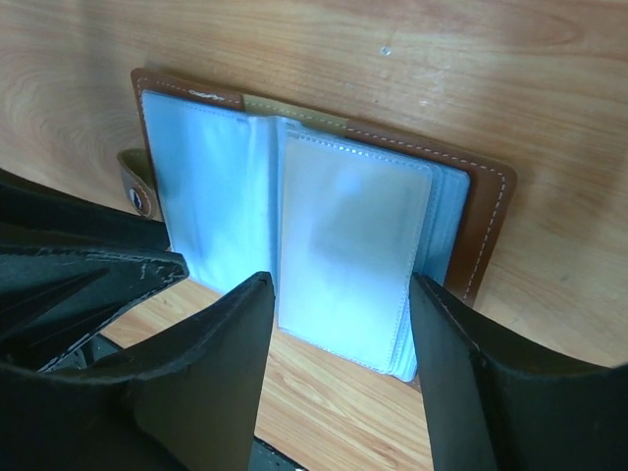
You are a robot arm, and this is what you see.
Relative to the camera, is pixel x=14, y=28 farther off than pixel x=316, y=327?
Yep
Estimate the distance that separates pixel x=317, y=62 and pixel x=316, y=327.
About 10.6 cm
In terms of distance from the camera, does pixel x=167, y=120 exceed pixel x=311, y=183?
Yep
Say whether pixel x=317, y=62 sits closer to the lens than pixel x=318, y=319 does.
Yep
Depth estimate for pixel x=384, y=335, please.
About 16.6 cm
